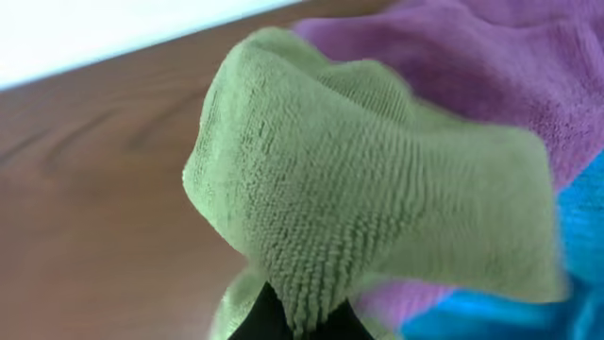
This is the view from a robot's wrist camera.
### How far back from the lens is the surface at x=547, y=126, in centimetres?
20.1

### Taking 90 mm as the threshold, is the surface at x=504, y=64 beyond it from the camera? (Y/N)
Y

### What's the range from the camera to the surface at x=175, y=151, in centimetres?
30.5

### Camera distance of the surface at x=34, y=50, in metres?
0.338

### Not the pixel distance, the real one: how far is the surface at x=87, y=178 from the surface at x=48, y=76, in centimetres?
14.4

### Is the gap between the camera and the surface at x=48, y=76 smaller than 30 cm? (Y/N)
N

